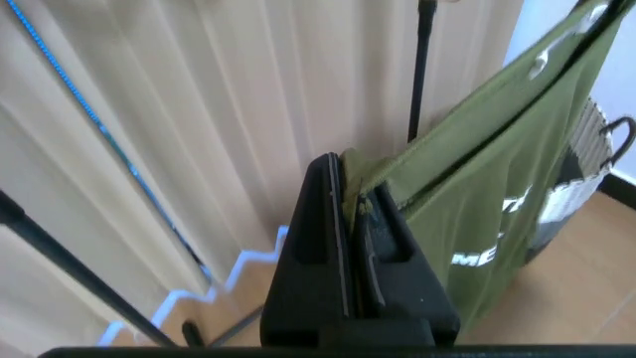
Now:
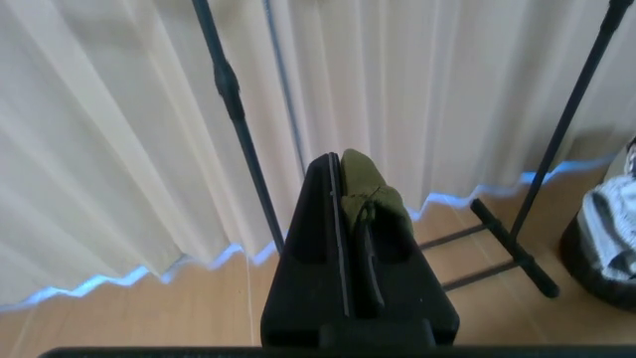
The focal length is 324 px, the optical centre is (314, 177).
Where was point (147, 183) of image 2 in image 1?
out of view
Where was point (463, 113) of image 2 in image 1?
[328, 124]
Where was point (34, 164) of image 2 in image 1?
out of view
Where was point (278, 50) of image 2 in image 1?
[84, 100]
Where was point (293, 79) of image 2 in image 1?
[118, 129]
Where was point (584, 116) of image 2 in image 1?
[434, 104]
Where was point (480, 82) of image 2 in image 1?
[334, 91]
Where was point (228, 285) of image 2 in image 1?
out of view
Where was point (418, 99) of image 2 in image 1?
[277, 121]
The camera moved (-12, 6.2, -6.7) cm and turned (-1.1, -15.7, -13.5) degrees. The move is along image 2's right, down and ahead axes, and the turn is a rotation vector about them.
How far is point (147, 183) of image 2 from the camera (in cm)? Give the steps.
Same point in image 1: out of view, so can't triangulate
Depth by eye: about 93.8 cm
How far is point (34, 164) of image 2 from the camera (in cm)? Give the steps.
Same point in image 1: out of view, so can't triangulate
Depth by eye: about 81.5 cm
